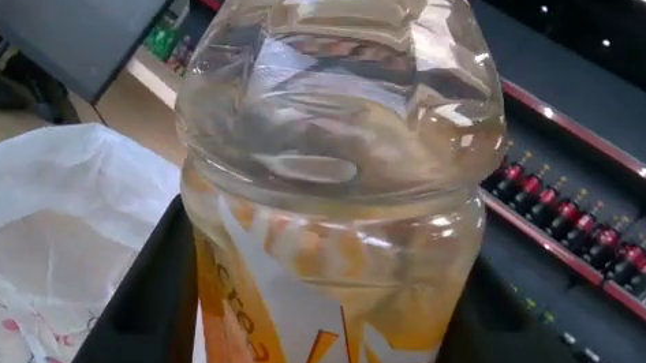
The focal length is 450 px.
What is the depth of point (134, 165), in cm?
42.6
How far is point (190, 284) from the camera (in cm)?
9.7
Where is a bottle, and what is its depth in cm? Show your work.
Pixel: (570, 205)
Edges: (552, 235), (582, 190)
Apparent size = √((582 − 552)² + (235 − 190)²) = 54 px
Actual size ≈ 19.9 cm
Distance = focal length × actual size ÷ apparent size = 450 × 19.9 ÷ 54 = 165.8 cm
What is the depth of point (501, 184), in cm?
175.7
